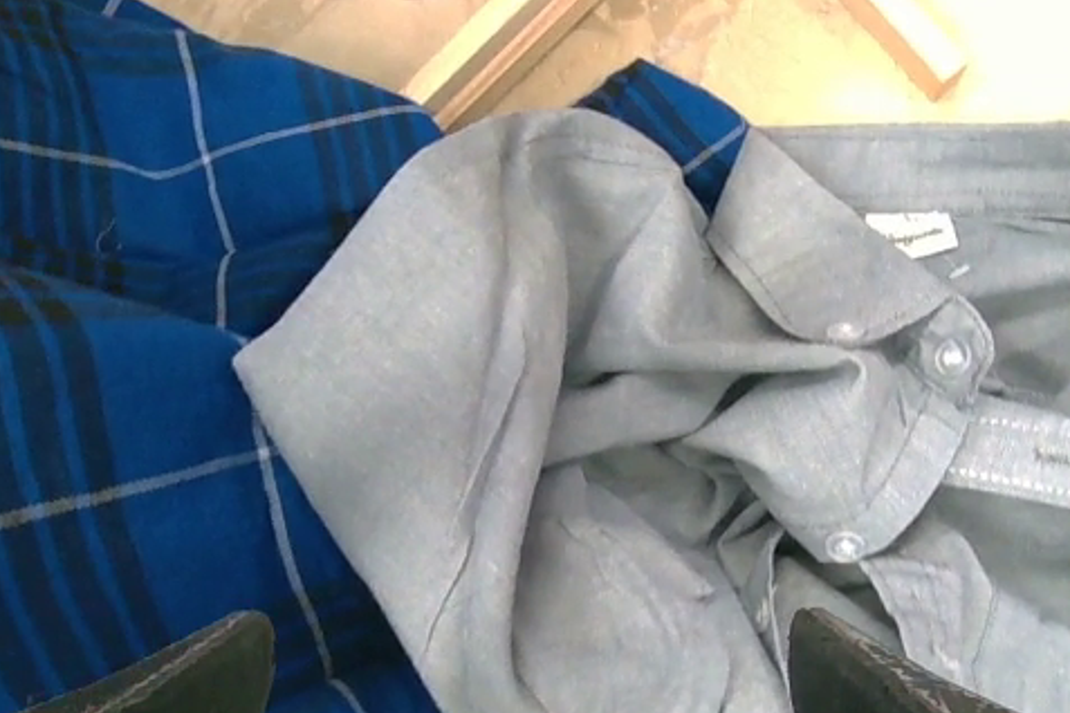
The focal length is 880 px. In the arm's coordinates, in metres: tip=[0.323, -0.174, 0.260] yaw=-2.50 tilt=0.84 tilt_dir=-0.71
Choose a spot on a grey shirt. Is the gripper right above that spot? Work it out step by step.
Grey shirt: at (602, 427)
Spot straight below the gripper: (626, 565)
Error right in the image ≈ -0.013 m
Error up in the image ≈ 0.040 m
Image right, in the arm's axes = (cos(yaw), sin(yaw)) = (cos(-2.50), sin(-2.50)) = (-0.801, -0.598)
Image up, in the arm's axes = (-sin(yaw), cos(yaw)) = (0.598, -0.801)
Move = error right · image right + error up · image up = -0.013 · (-0.801, -0.598) + 0.040 · (0.598, -0.801) = (0.034, -0.024) m
Target = tip + move = (0.323, -0.174) + (0.034, -0.024) = (0.357, -0.198) m
Distance to move = √(0.034² + (-0.024)²) = 0.042 m
Lined up (within 0.02 m)? 0.042 ≥ 0.02, so no
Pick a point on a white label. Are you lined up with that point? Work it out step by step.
White label: at (920, 236)
Spot straight below the gripper: (626, 565)
Error right in the image ≈ 0.096 m
Error up in the image ≈ 0.120 m
Image right, in the arm's axes = (cos(yaw), sin(yaw)) = (cos(-2.50), sin(-2.50)) = (-0.801, -0.598)
Image up, in the arm's axes = (-sin(yaw), cos(yaw)) = (0.598, -0.801)
Move = error right · image right + error up · image up = 0.096 · (-0.801, -0.598) + 0.120 · (0.598, -0.801) = (-0.005, -0.154) m
Target = tip + move = (0.323, -0.174) + (-0.005, -0.154) = (0.318, -0.328) m
Distance to move = √((-0.005)² + (-0.154)²) = 0.154 m
Lined up (within 0.02 m)? 0.154 ≥ 0.02, so no
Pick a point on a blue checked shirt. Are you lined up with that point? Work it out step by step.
Blue checked shirt: at (95, 191)
Spot straight below the gripper: (626, 565)
Error right in the image ≈ -0.220 m
Error up in the image ≈ 0.135 m
Image right, in the arm's axes = (cos(yaw), sin(yaw)) = (cos(-2.50), sin(-2.50)) = (-0.801, -0.598)
Image up, in the arm's axes = (-sin(yaw), cos(yaw)) = (0.598, -0.801)
Move = error right · image right + error up · image up = -0.220 · (-0.801, -0.598) + 0.135 · (0.598, -0.801) = (0.257, 0.023) m
Target = tip + move = (0.323, -0.174) + (0.257, 0.023) = (0.580, -0.151) m
Distance to move = √(0.257² + 0.023²) = 0.258 m
Lined up (within 0.02 m)? 0.258 ≥ 0.02, so no
